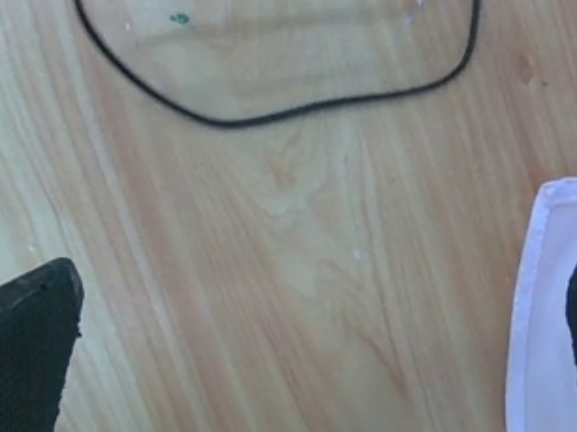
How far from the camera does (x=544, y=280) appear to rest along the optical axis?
0.892 feet

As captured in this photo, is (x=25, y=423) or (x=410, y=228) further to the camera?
(x=410, y=228)

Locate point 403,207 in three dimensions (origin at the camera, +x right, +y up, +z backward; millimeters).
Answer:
(39, 3, -273)

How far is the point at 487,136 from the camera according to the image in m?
0.271

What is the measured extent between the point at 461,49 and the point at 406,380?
11.4 cm

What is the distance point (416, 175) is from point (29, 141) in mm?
128

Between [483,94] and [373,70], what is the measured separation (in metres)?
0.039

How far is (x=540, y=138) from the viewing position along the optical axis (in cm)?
27.1

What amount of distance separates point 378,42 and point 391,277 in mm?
79

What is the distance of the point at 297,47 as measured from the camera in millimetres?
267

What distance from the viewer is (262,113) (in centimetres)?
26.9

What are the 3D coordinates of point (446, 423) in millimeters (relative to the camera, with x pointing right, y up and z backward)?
(55, -71, -280)

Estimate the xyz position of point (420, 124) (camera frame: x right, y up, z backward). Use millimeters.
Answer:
(45, 31, -270)

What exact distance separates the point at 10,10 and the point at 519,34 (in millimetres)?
168

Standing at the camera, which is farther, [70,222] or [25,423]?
[70,222]

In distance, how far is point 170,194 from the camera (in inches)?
10.67

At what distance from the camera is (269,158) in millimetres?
270

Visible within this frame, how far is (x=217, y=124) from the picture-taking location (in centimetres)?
26.9

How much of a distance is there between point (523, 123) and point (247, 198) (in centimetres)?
9.7

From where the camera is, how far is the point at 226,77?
268mm
